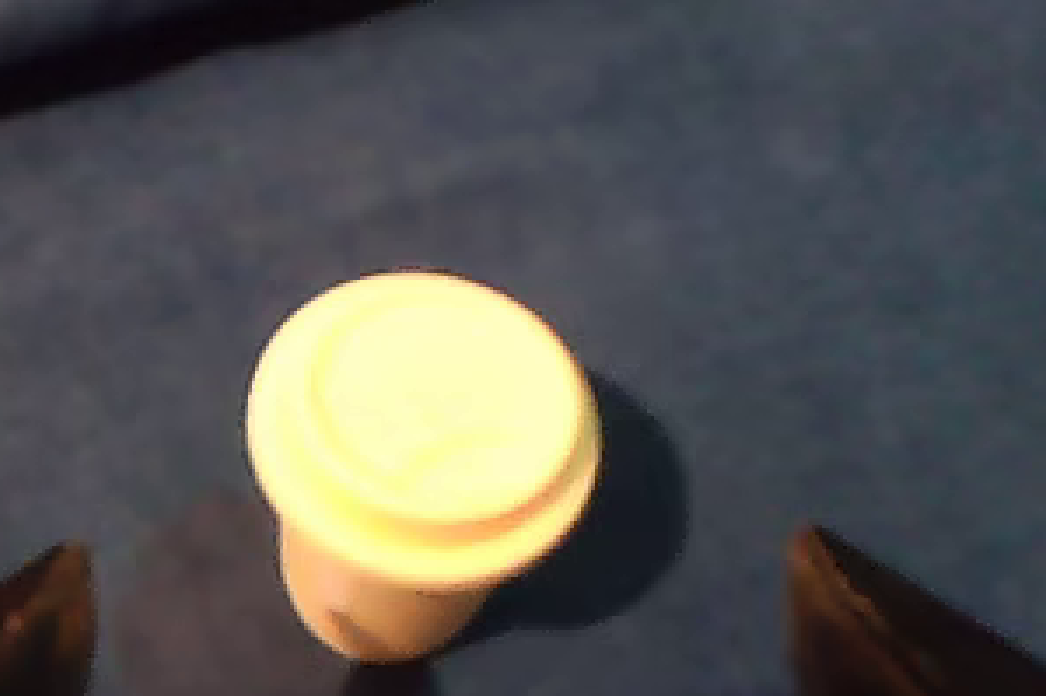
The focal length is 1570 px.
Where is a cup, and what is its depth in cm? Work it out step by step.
Pixel: (418, 417)
Endpoints: (288, 323), (514, 571)
Size in pixels = √((514 − 288)² + (571 − 323)²) = 336 px
True size ≈ 3.4 cm
Distance from the camera = focal length × true size ÷ size in pixels = 1570 × 3.4 ÷ 336 = 15.9 cm
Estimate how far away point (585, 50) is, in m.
0.252
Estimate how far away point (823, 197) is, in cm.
24.0
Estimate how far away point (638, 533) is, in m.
0.198
